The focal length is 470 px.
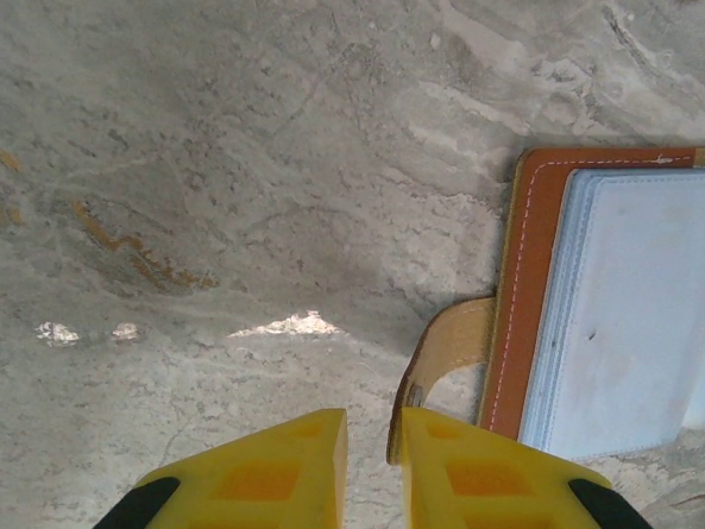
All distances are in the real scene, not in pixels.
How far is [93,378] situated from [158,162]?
0.053 metres

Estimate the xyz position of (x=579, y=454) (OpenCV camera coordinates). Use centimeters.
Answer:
(7.6, 6.3, 15.3)

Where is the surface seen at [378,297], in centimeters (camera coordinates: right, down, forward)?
(0.7, 0.9, 12.1)

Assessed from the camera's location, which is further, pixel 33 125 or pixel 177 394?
pixel 177 394

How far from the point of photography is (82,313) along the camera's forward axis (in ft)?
0.335

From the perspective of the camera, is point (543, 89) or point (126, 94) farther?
point (543, 89)

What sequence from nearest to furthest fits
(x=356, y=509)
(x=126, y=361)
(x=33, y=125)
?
(x=33, y=125) < (x=126, y=361) < (x=356, y=509)

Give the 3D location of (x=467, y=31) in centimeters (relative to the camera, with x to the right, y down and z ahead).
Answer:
(2.6, -5.2, 10.2)

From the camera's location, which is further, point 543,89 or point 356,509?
point 356,509

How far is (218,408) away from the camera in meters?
0.120

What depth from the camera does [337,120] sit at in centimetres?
10.2

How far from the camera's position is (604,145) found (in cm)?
12.4

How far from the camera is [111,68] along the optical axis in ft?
0.286

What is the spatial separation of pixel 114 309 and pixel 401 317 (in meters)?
0.069

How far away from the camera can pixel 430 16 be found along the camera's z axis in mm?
99

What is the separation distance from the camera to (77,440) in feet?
0.369

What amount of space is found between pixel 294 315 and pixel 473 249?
50 mm

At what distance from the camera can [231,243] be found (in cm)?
10.5

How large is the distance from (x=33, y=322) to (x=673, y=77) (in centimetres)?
16.8

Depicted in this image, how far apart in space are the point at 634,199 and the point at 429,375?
7.2 centimetres

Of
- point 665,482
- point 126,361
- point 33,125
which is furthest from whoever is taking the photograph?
point 665,482

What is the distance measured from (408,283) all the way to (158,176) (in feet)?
0.212

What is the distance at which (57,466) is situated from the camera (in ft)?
0.373
